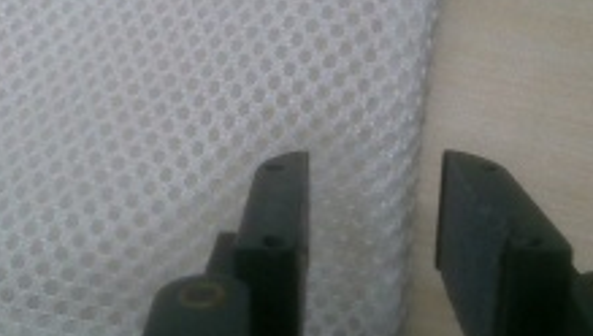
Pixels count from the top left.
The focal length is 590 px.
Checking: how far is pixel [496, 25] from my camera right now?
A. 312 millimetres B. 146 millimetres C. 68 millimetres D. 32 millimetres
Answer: B
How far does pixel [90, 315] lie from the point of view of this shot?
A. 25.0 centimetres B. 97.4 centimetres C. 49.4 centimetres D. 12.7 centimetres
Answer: D
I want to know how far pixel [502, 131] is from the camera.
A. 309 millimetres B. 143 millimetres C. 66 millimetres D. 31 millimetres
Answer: B
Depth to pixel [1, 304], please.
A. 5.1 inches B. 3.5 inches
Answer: A
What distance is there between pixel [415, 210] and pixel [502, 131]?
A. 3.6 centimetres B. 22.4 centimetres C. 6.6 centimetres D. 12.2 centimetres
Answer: A
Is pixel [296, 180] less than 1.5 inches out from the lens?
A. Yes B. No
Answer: B
